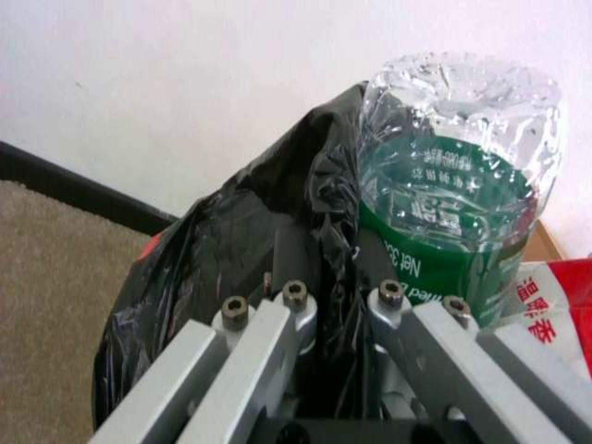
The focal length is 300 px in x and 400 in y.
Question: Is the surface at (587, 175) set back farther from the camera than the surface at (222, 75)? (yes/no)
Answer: yes

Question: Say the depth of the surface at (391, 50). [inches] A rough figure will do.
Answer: 14in

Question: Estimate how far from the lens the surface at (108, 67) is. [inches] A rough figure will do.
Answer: 13in

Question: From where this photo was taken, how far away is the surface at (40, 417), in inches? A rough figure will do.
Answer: 14in

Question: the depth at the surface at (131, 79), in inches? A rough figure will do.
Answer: 14in

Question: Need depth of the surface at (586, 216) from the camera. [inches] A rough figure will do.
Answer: 24in

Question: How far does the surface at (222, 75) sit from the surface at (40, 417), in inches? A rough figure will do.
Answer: 15in

